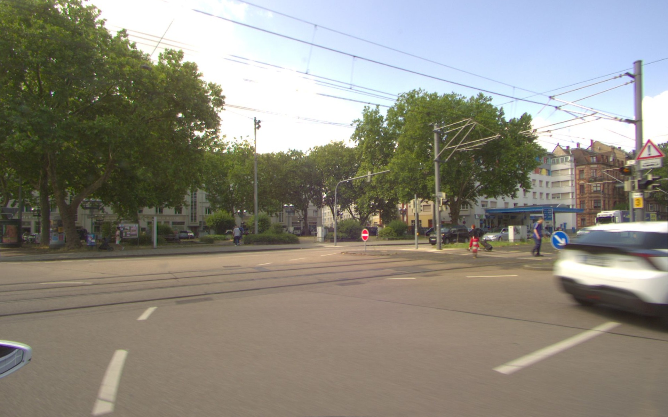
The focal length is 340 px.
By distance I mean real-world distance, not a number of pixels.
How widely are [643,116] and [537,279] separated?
9.08 m

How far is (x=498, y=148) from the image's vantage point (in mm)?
47123

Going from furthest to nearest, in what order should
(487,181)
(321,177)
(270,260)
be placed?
(321,177) → (487,181) → (270,260)

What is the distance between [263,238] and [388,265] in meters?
20.6

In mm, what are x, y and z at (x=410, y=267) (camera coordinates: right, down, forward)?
(2690, 1779, 12130)

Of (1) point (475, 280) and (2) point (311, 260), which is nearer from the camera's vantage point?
(1) point (475, 280)

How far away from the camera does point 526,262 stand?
13.6m

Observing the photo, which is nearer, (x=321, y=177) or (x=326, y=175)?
(x=326, y=175)

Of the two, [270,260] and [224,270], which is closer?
[224,270]

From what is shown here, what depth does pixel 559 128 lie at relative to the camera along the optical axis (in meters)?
16.3

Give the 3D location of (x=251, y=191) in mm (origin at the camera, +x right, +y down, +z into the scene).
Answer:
(-13495, -3558, 55274)

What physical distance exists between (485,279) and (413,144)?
4350 centimetres

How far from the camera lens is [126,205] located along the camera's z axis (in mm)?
33652

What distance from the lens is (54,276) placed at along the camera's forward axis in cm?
1045

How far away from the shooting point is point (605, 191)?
3135 inches

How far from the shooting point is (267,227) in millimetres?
38778

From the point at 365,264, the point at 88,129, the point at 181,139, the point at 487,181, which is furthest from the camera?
the point at 487,181

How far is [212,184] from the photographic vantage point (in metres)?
57.1

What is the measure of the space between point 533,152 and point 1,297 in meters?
48.1

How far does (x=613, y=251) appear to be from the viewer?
15.9 ft

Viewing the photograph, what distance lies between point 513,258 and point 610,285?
11.1 metres

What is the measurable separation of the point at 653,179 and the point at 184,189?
76399 millimetres

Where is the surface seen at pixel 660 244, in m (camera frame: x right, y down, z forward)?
(4.53, 0.40, 4.74)
